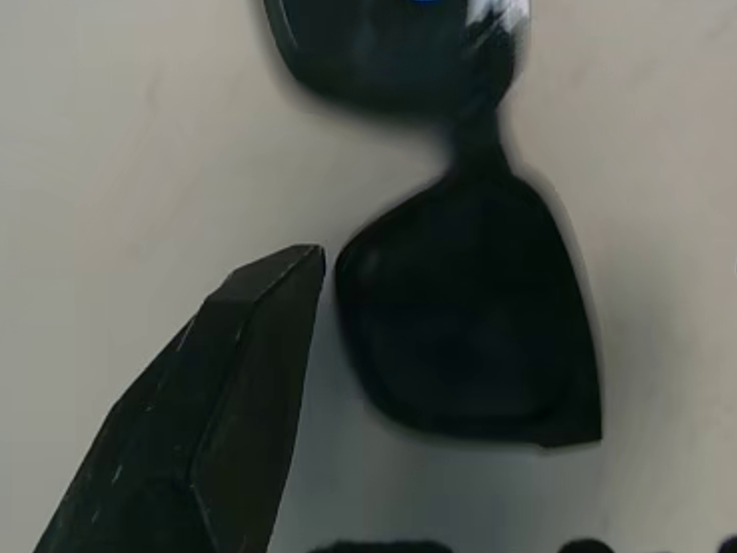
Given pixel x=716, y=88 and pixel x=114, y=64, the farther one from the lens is pixel x=716, y=88.
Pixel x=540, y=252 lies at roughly 6 inches from the camera.
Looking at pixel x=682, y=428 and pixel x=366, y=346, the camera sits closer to pixel x=366, y=346.
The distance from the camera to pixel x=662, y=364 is 8 inches.
